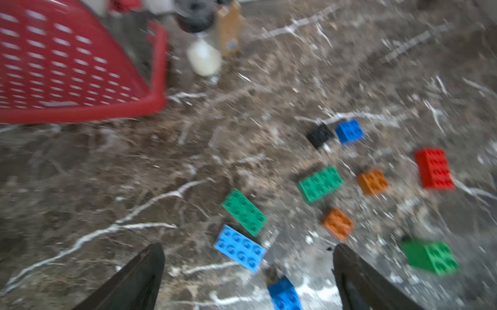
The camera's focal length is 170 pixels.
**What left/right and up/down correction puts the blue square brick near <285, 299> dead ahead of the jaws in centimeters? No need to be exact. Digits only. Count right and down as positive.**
[5, 15]

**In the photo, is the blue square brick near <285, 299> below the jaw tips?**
yes

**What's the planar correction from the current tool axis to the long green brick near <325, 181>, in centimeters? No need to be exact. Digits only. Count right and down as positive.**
[12, 7]

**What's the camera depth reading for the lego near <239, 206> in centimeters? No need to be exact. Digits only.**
26

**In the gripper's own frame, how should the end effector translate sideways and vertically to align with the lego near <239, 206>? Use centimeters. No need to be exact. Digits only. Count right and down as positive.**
[-1, 9]

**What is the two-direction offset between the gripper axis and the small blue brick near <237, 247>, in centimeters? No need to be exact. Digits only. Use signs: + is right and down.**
[-1, 13]

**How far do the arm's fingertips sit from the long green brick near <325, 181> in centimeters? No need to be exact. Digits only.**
22

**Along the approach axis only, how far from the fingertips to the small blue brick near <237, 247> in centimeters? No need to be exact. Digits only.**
10

